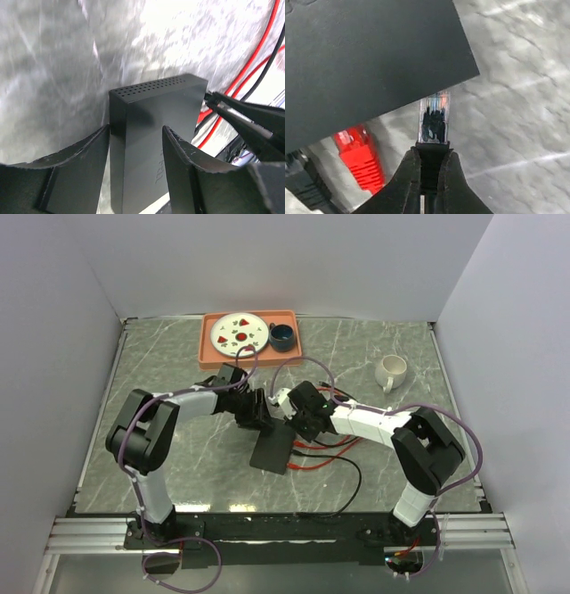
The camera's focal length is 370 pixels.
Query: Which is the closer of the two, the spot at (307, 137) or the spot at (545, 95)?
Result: spot at (307, 137)
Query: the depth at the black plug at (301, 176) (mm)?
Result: 152
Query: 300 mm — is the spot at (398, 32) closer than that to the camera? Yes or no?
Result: Yes.
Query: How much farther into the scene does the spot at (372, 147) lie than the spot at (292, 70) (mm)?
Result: 35
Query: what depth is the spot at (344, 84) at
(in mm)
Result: 128
